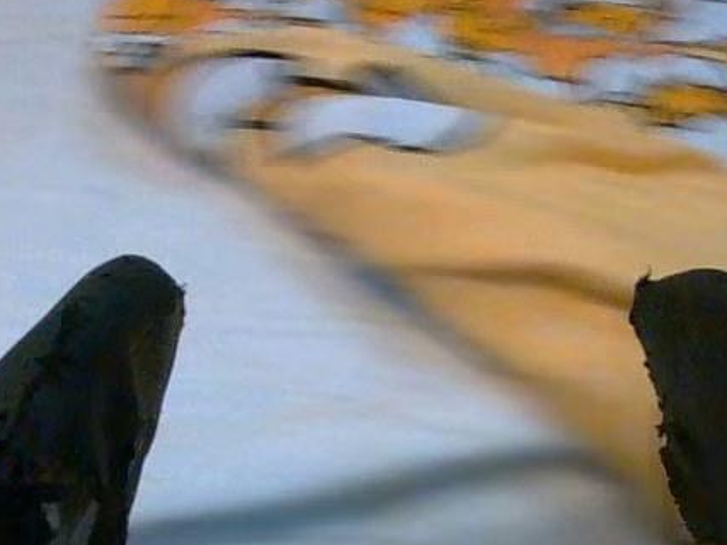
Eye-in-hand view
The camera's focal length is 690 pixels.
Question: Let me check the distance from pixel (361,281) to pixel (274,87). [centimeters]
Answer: 13.6 centimeters

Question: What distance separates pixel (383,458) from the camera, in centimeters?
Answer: 28.8 centimeters

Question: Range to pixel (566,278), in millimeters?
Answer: 293 millimeters

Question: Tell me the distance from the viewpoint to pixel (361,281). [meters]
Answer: 0.370 meters

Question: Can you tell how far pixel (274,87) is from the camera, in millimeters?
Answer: 417 millimeters

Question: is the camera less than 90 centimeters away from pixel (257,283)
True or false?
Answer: true

